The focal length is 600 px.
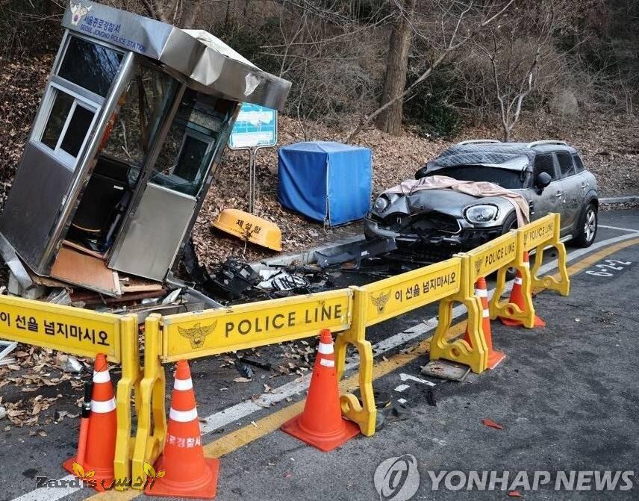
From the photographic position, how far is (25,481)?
356cm

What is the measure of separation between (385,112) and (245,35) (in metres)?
4.50

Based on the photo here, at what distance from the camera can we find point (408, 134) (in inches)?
738

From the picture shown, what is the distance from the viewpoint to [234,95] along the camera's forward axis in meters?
5.61

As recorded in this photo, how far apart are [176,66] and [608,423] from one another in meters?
4.44

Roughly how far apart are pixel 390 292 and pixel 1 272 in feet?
14.7

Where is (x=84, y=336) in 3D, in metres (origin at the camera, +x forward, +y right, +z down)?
(3.63, -1.42, 0.52)

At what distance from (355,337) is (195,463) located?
1.41 m

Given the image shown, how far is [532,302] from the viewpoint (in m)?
7.20

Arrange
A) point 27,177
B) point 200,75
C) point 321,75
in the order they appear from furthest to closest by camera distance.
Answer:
point 321,75
point 27,177
point 200,75

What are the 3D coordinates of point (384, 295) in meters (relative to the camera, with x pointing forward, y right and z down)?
(4.52, 0.49, 0.34)

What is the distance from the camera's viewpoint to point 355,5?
62.6 feet

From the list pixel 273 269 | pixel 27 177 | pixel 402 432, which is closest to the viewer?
pixel 402 432

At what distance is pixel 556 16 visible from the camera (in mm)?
15477

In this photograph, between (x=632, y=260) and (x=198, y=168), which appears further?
(x=632, y=260)

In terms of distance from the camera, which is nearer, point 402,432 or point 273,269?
point 402,432

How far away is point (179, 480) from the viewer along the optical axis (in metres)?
3.54

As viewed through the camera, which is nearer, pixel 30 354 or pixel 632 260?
pixel 30 354

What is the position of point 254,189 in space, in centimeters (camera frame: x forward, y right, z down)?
(1095, -117, -111)

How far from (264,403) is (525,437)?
76.6 inches

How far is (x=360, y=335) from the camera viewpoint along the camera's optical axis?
435 centimetres

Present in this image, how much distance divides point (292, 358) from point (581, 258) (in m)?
6.15

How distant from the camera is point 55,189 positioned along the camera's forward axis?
5.82 metres
